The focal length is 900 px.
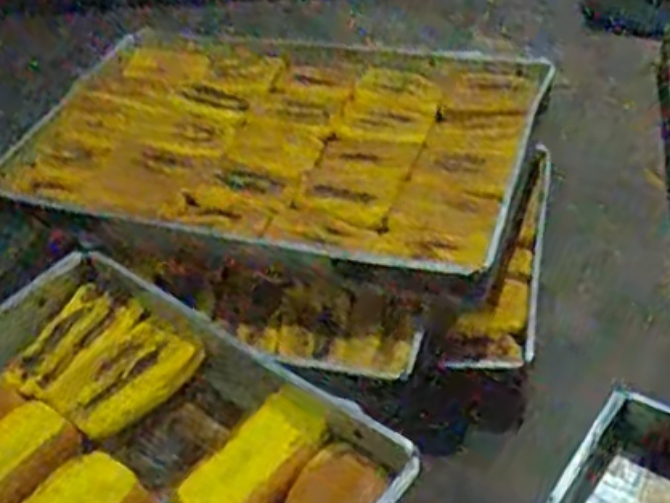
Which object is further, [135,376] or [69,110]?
[69,110]

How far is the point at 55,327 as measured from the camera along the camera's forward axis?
75.6cm

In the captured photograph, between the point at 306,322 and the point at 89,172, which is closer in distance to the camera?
the point at 306,322

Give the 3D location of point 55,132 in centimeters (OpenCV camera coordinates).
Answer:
(-34.3, -14.6, 110.5)

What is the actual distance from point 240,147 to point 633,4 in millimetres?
705

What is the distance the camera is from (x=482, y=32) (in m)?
1.438

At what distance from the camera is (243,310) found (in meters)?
0.911

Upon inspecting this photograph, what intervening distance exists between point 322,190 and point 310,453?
413 mm

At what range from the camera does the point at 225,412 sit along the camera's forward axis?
2.402ft

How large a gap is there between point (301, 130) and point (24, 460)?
0.559 metres

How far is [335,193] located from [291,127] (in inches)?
5.85

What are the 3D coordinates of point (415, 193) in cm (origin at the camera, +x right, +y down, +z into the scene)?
(8.5, -6.2, 96.4)

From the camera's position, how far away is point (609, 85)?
4.273ft

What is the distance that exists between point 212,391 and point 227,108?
508 millimetres

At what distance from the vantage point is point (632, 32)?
55.02 inches

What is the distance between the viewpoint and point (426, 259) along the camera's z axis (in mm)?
881

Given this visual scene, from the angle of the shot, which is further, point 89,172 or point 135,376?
point 89,172

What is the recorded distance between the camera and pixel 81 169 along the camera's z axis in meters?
1.058

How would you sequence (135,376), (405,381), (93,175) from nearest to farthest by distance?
(135,376)
(405,381)
(93,175)

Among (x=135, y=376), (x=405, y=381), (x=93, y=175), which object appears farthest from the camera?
(x=93, y=175)

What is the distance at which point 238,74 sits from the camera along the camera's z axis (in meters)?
1.221

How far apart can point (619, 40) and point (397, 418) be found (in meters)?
0.806

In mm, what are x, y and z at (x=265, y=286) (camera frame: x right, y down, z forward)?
(-70, 36, 912)
